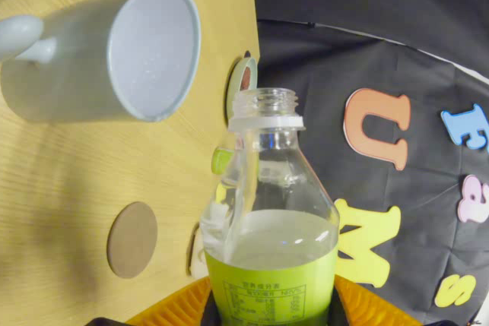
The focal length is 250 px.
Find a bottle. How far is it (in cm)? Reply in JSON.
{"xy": [268, 222], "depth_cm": 9.5}
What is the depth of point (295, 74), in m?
0.84
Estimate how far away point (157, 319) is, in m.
0.08
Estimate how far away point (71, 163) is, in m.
0.18
